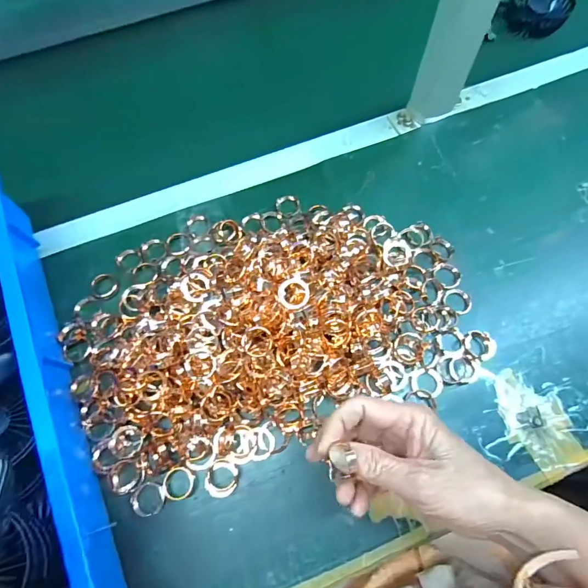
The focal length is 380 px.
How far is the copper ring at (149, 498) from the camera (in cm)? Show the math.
Endpoints: (147, 481), (147, 517)
True span ≈ 3.1 cm
Span in the image = 517 - 481 = 36 px
Distance = focal length * true span / span in the image = 380 * 3.1 / 36 = 32.7 cm
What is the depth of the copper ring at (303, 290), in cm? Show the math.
Endpoints: (295, 275), (294, 310)
True span ≈ 3.2 cm
Span in the image = sqrt((295 - 294)^2 + (310 - 275)^2) = 35 px
Distance = focal length * true span / span in the image = 380 * 3.2 / 35 = 34.7 cm
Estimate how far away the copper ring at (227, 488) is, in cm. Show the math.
Endpoints: (221, 459), (221, 498)
True span ≈ 3.5 cm
Span in the image = 498 - 459 = 39 px
Distance = focal length * true span / span in the image = 380 * 3.5 / 39 = 34.1 cm
